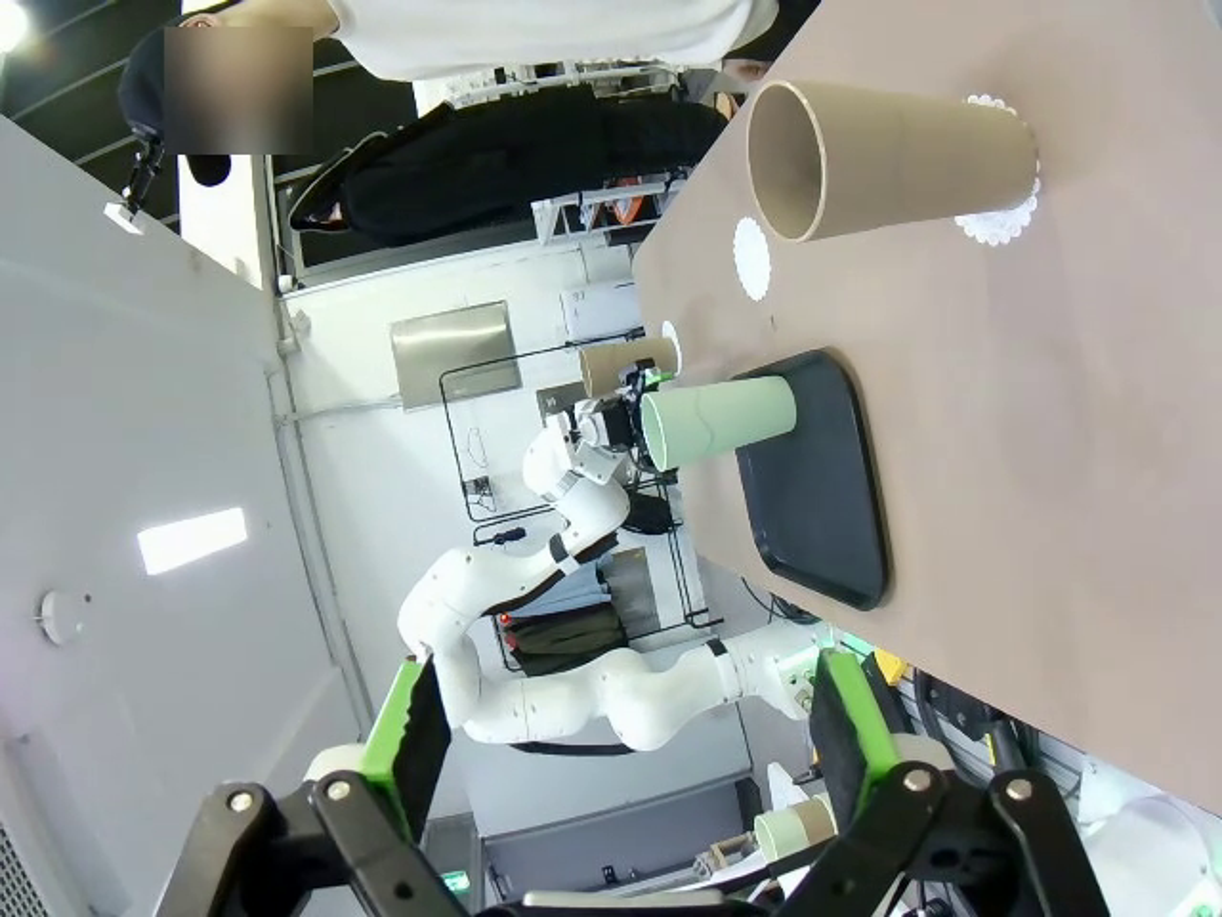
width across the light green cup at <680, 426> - 2.7 inches
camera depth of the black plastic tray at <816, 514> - 29.2 inches
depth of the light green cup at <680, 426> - 27.6 inches
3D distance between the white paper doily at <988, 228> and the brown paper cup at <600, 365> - 30.7 inches
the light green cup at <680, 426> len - 6.6 inches
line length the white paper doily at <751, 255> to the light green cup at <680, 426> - 8.9 inches
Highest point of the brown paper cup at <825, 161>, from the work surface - 6.2 inches
